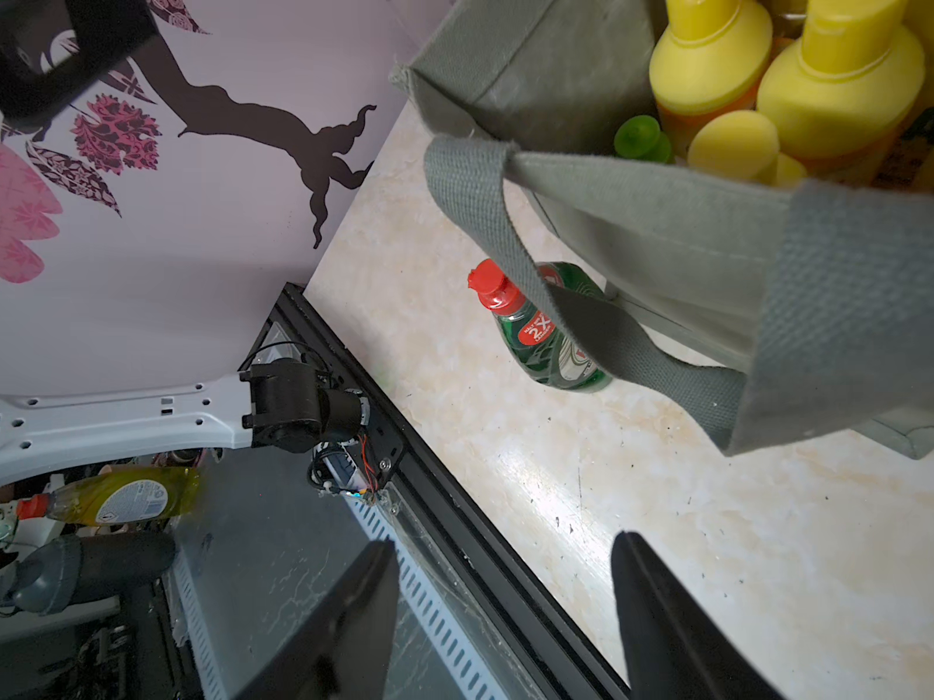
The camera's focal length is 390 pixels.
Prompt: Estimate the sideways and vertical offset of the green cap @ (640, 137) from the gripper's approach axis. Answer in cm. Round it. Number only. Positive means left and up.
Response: (-7, 8)

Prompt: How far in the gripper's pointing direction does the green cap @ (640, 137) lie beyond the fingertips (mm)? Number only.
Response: 166

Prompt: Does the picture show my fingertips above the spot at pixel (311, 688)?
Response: yes

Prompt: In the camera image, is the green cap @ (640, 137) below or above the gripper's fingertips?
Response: above

